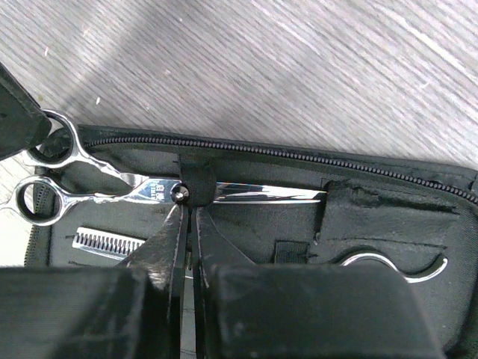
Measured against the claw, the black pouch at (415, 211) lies right.
